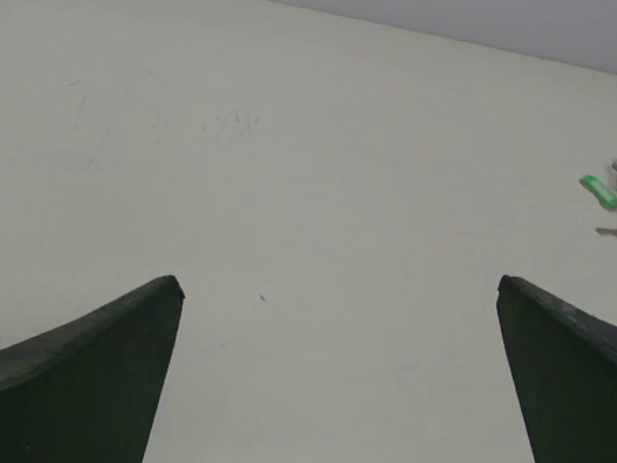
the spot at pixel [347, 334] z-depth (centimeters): 43.4
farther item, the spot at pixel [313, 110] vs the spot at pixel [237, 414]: spot at pixel [313, 110]
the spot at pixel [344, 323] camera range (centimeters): 43.9
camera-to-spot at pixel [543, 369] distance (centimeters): 11.3
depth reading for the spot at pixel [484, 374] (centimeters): 44.0
